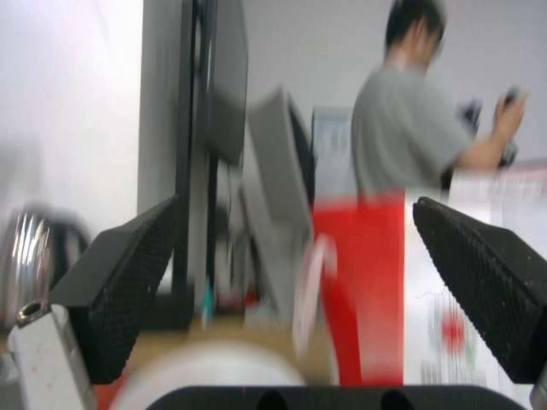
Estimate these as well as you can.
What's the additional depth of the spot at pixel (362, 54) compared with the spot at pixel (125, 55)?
The spot at pixel (362, 54) is farther by 2.15m.
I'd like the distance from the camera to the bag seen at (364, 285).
Roughly 0.27m from the viewpoint.
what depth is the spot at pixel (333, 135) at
About 2.66m from the camera.
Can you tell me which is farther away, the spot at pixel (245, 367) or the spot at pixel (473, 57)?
It would be the spot at pixel (473, 57).
